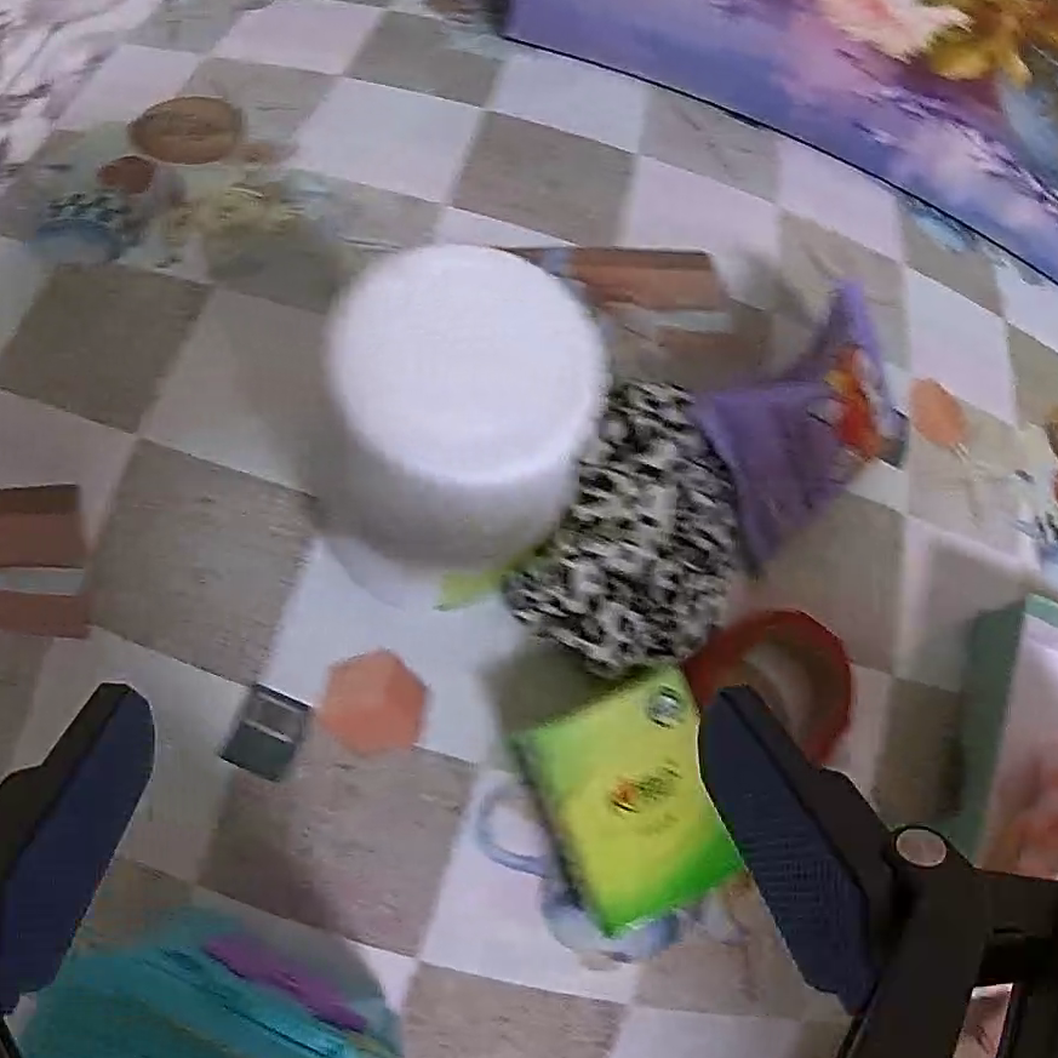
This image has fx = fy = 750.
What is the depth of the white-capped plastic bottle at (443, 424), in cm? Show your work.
Physical size ≈ 4.5 cm
Endpoints: (331, 417), (592, 435)
Size in pixels = √((592 - 331)² + (435 - 417)²) = 262 px
Depth = focal length × physical size / size in pixels = 750 × 4.5 / 262 = 12.9 cm
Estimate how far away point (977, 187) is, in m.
0.269
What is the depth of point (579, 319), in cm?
13.3
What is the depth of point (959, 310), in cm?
26.8
